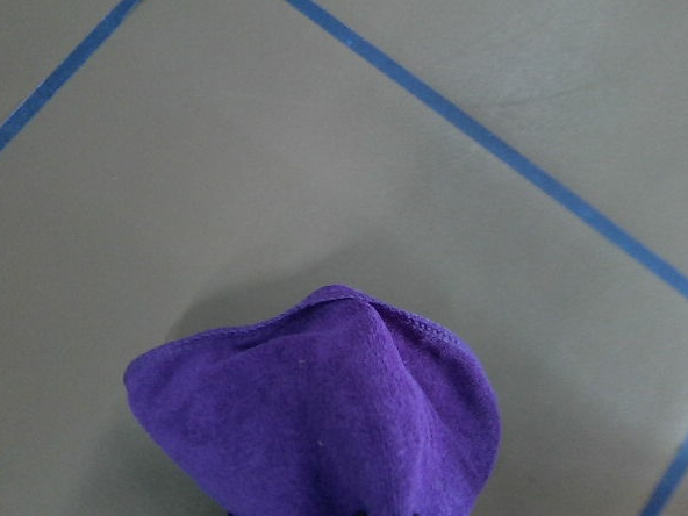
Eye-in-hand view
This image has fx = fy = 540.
How far off is the spot at pixel (649, 370) from whoever took this picture in meters? Return JSON.
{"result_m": 0.323}

From the spot at pixel (105, 458), how far is the spot at pixel (649, 370) in meters? Return JSON.
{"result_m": 0.317}

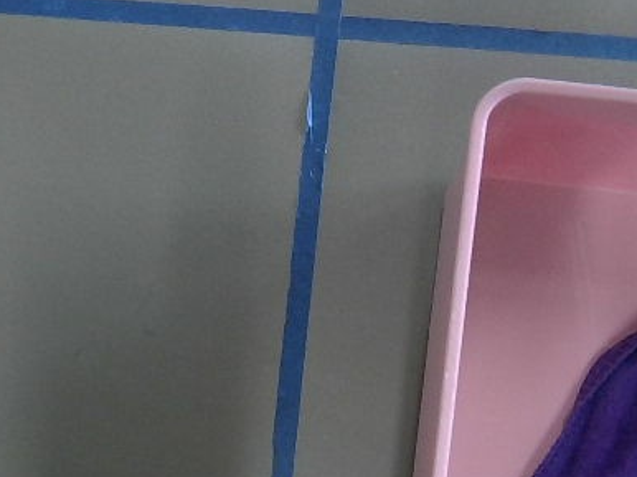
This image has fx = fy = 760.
How far off is the spot at pixel (591, 106) from whoever took this picture in meters? Return JSON.
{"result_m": 0.231}

From the spot at pixel (591, 106), how far is the pink bin at (449, 373) in meters? Return JSON.
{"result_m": 0.089}

